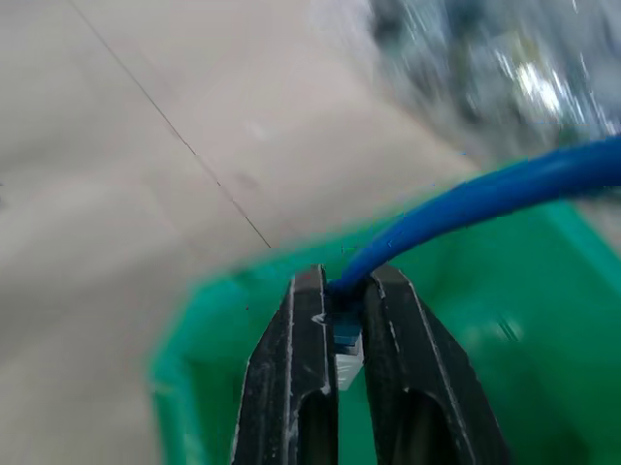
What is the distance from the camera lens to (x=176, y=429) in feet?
0.438

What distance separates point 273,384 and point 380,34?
0.239 metres

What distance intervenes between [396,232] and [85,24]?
17.73 inches

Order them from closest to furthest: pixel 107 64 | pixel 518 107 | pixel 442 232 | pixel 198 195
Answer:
pixel 442 232
pixel 518 107
pixel 198 195
pixel 107 64

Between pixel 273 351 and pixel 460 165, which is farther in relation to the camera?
pixel 460 165

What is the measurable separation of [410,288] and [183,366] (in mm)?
102

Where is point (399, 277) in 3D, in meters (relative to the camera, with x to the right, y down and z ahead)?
(0.020, 0.010, 0.080)

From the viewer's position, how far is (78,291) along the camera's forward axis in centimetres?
22.1

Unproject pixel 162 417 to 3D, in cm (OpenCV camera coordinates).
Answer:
(-5.1, 6.6, 13.6)

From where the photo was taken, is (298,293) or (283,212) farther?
(283,212)

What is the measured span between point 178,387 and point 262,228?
0.118 m

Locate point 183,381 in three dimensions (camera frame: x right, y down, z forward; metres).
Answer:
(-0.045, 0.055, 0.141)

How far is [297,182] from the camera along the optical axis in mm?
258

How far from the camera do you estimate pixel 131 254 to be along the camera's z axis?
9.15 inches

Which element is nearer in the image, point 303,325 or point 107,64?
point 303,325

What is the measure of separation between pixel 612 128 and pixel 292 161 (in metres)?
0.181

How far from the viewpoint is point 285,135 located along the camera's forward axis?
0.282 m

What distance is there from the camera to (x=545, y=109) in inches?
7.81

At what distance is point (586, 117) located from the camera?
0.634ft

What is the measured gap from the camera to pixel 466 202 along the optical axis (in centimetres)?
5.9

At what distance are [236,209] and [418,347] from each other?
197mm

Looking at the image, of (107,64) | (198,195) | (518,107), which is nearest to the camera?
(518,107)

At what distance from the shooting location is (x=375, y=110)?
0.952 ft
